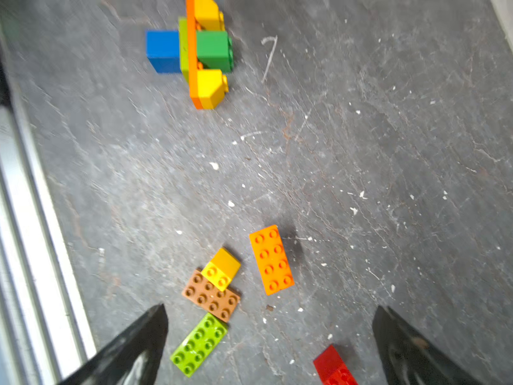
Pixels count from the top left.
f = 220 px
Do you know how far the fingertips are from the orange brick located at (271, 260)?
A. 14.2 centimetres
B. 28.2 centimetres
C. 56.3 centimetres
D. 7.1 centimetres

A.

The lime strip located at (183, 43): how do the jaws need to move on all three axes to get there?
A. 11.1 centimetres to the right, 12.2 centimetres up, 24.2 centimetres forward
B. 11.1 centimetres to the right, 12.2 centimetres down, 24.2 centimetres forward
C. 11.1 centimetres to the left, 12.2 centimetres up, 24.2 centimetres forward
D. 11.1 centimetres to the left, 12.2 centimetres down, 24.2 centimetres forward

C.

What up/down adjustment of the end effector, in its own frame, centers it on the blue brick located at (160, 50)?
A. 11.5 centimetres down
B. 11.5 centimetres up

B.

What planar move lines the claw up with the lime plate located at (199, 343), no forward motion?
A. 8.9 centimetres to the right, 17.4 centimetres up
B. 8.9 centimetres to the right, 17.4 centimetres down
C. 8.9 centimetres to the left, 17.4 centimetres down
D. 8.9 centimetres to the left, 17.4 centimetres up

C.

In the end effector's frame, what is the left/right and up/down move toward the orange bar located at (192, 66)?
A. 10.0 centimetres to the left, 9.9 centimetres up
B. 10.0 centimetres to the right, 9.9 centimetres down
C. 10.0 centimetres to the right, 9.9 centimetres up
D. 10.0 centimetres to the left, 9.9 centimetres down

A.

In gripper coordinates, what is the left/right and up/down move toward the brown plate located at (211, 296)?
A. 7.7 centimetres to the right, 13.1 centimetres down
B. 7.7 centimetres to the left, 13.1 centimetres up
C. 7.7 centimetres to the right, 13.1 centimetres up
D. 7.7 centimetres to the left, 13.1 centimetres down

D.

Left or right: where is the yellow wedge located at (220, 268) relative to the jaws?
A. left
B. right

A.

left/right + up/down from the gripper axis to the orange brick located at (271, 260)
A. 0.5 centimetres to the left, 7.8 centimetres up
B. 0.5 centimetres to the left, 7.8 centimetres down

B.

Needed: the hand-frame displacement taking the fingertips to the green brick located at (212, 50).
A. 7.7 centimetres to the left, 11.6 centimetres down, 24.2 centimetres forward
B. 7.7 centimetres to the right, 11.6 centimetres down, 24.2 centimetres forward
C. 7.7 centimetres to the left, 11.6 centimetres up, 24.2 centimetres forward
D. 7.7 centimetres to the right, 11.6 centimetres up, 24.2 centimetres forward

C.

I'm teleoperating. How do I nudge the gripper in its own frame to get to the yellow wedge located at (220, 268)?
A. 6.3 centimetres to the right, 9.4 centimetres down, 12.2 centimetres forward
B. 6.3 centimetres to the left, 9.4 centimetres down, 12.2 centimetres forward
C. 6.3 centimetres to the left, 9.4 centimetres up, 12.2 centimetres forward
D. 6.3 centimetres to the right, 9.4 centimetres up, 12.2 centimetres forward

B.

